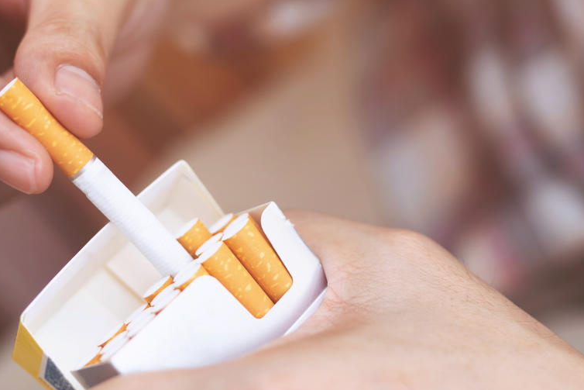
The longest measurement of the orange cigarette filter near (x=43, y=126) is around 1.0 inches.
